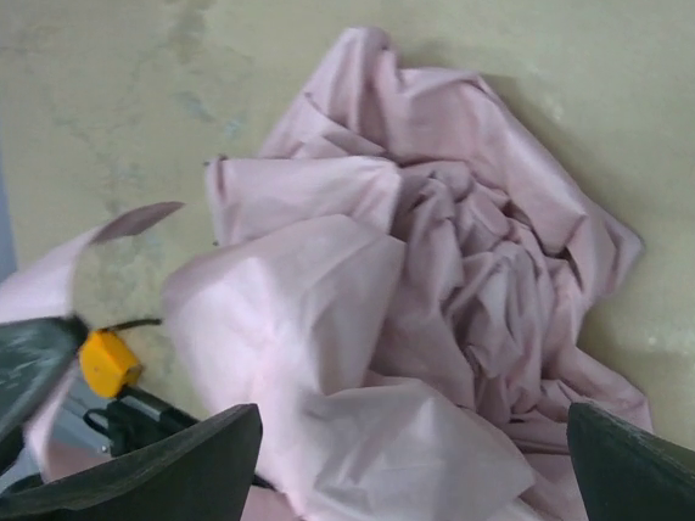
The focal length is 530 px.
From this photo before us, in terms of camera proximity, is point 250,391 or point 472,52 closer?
point 250,391

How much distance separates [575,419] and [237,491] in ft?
0.285

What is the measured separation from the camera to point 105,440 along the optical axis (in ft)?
1.837

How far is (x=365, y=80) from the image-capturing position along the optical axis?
257 millimetres

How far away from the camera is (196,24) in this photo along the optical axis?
367 mm

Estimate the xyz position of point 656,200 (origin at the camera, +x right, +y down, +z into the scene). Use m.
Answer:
(0.137, -0.027, 0.218)

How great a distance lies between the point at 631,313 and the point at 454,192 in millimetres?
103

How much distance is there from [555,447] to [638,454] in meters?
0.153

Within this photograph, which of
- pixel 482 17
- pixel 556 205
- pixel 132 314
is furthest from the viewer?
pixel 132 314

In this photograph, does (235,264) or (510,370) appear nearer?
(235,264)

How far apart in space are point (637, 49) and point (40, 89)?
484 mm

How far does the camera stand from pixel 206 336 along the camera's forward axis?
20.1 centimetres

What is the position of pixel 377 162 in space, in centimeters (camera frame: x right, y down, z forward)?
(1.3, -4.1, 22.2)

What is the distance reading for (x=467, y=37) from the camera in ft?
0.841

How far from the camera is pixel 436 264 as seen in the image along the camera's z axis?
0.683 ft

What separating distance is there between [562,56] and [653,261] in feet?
0.334

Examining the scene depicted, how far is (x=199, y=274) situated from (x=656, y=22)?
0.210 m

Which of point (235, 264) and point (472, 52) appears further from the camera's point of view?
point (472, 52)

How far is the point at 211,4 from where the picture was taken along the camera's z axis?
355 millimetres

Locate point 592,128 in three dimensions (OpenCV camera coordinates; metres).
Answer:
(0.111, -0.060, 0.229)

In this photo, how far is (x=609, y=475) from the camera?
10.5 centimetres

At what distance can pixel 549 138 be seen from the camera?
24.2 centimetres

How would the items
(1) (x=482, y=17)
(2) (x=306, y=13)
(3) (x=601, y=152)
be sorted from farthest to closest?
(2) (x=306, y=13), (1) (x=482, y=17), (3) (x=601, y=152)
